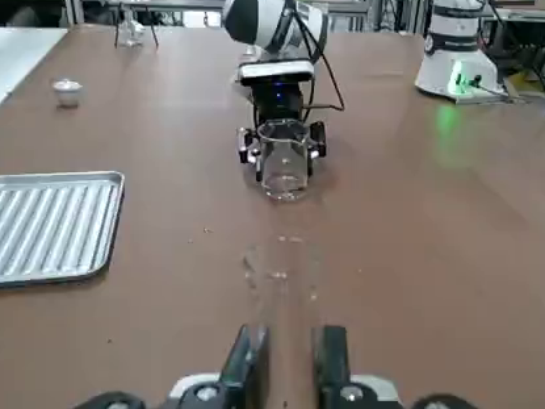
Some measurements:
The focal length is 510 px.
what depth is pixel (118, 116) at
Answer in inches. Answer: 40.5 inches
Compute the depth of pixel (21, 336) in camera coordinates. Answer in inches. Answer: 20.8 inches
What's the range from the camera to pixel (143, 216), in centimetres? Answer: 71.7 centimetres
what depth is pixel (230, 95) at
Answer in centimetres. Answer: 116.1 centimetres
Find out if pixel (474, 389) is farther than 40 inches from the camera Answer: no
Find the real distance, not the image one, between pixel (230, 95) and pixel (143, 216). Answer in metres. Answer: 0.522 metres
